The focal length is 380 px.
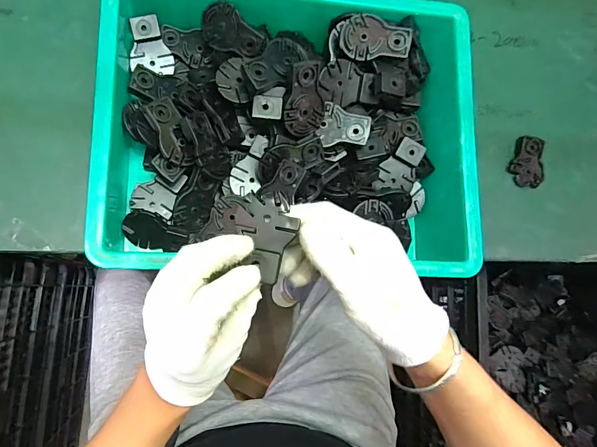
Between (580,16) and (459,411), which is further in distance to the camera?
(580,16)

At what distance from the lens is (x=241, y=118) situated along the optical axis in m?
0.383

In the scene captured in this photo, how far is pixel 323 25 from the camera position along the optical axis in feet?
1.308

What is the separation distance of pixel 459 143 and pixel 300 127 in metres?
0.151

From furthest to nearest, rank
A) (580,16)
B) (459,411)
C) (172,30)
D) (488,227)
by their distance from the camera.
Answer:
(580,16)
(488,227)
(172,30)
(459,411)

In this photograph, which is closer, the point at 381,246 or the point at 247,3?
the point at 381,246

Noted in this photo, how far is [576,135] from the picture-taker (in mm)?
527

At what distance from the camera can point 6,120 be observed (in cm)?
34.7

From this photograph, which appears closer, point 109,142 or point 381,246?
point 381,246

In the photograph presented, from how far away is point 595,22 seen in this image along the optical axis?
0.558 metres

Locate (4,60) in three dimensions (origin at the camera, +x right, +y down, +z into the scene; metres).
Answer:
(-0.299, -0.165, 0.354)

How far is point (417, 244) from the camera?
43.8 cm

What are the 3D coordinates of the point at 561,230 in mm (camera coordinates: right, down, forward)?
(300, 11, 501)

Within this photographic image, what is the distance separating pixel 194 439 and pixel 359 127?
0.400 m

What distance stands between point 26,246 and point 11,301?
0.913 feet

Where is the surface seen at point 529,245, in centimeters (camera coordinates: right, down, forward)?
(25.8, 2.8, 48.5)

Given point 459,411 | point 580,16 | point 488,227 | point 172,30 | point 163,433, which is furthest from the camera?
point 580,16

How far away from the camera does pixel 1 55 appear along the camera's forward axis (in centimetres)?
35.4

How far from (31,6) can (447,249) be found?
489 millimetres

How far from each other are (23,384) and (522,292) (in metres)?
0.906

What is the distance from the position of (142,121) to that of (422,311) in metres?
0.273

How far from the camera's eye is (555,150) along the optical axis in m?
0.515

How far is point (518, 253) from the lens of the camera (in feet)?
1.568
